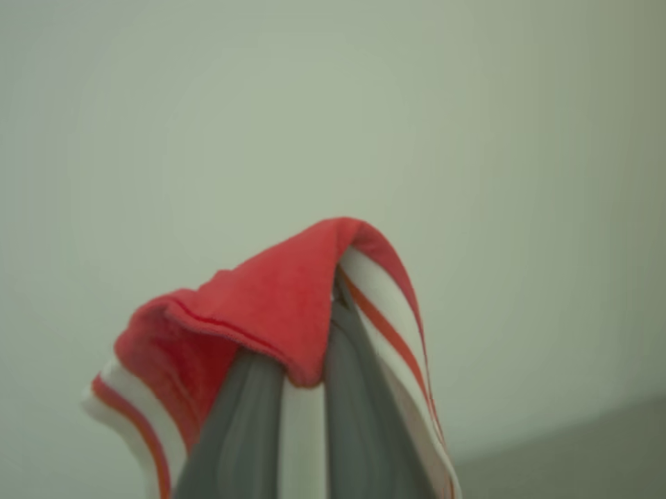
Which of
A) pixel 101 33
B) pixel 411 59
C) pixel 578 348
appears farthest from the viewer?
pixel 578 348

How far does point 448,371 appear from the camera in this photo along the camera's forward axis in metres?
0.64

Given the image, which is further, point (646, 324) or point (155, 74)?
point (646, 324)

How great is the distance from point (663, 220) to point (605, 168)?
0.619 feet

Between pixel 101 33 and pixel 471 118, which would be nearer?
pixel 101 33

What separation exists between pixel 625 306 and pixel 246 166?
0.78 meters

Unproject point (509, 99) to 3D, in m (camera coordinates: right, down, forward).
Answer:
(0.284, -0.243, 0.583)

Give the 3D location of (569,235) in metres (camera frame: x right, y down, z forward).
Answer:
(0.424, -0.024, 0.663)

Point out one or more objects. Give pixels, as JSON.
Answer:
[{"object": "clothing", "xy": [260, 312]}]

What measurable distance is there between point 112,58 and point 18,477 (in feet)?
2.24

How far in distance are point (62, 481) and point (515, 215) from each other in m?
0.90

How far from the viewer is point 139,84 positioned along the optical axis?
43.8 centimetres

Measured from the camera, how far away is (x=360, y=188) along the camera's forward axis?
54.8 cm

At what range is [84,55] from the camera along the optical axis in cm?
41.0

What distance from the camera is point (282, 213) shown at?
52.5 centimetres

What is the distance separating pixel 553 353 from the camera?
27.38 inches

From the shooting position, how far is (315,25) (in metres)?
0.48

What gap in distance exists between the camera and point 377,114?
20.94 inches
